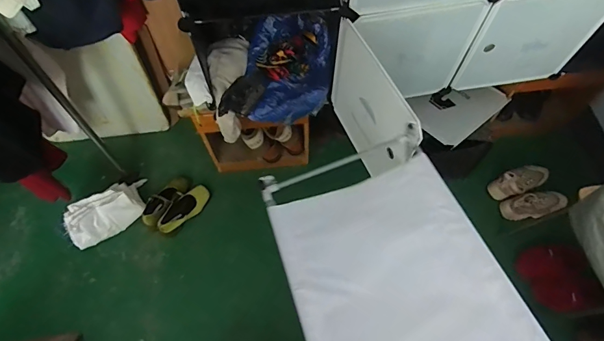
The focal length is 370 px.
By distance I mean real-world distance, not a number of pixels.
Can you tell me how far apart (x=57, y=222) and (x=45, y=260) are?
155 millimetres

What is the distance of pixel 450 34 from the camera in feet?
3.174

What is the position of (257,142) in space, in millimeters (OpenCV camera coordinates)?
(-178, -113, 1485)

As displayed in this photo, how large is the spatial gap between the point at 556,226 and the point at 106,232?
1.757 m

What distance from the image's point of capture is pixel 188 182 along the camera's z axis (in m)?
1.665

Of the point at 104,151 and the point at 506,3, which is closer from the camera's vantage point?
the point at 506,3

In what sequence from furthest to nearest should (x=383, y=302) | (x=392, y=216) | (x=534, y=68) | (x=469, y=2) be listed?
(x=534, y=68) → (x=469, y=2) → (x=392, y=216) → (x=383, y=302)

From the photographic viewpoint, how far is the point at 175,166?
178.6 centimetres

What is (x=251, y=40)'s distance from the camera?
3.886ft

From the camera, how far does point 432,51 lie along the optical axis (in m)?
1.010

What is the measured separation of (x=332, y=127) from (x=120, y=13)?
0.890 metres

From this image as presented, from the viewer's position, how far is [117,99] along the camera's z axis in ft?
5.315

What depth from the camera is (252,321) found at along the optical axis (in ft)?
4.406

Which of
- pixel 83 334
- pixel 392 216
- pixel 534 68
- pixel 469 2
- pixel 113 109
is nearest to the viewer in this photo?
pixel 392 216

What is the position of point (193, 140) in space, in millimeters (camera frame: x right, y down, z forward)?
(-536, -149, 1829)

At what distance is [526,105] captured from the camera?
168.3cm

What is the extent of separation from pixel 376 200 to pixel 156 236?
1.179 m

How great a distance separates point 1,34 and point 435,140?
1.319 meters

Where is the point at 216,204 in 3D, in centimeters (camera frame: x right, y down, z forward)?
(-35.6, 14.0, 155.0)

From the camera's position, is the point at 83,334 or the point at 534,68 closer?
the point at 534,68

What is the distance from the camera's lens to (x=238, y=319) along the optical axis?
1.364 metres

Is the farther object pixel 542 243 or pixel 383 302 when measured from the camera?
pixel 542 243

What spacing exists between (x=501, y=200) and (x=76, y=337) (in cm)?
177.6
